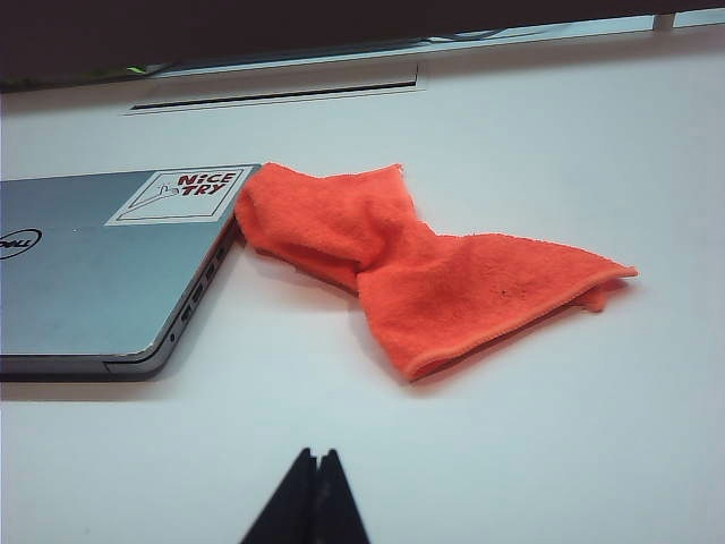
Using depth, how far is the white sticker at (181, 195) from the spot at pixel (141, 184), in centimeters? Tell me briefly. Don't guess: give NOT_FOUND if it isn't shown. They're about 5.4 cm apart.
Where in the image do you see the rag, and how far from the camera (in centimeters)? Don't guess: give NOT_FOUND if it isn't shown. (407, 260), 29.7 cm
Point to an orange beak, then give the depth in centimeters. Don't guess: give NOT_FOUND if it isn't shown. NOT_FOUND
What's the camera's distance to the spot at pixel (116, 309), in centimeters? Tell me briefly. 30.4 cm.
